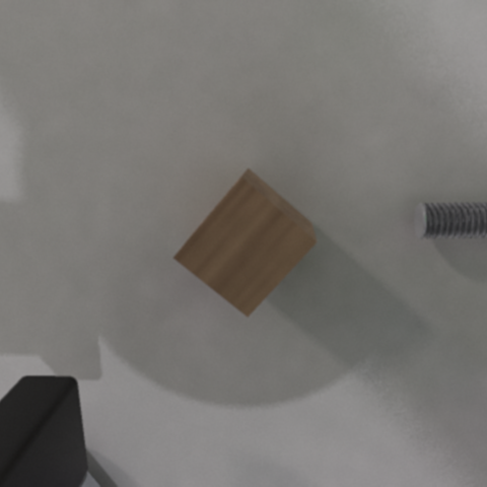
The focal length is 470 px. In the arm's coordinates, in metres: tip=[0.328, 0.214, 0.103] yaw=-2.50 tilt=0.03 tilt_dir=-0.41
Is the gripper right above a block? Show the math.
Block: at (248, 244)
Going straight down, the gripper lands at: (315, 369)
Offset right in the picture ~ -0.015 m
Offset up in the picture ~ 0.038 m
Picture right, in the arm's axes = (cos(yaw), sin(yaw)) = (cos(-2.50), sin(-2.50)) = (-0.801, -0.598)
Picture up, in the arm's axes = (-sin(yaw), cos(yaw)) = (0.598, -0.801)
Move = offset right * picture right + offset up * picture up = -0.015 * (-0.801, -0.598) + 0.038 * (0.598, -0.801) = (0.035, -0.021) m
Target = tip + move = (0.328, 0.214) + (0.035, -0.021) = (0.363, 0.193) m
Distance to move = sqrt(0.035**2 + (-0.021)**2) = 0.041 m
Lined up (within 0.02 m)? 0.041 >= 0.02, so no
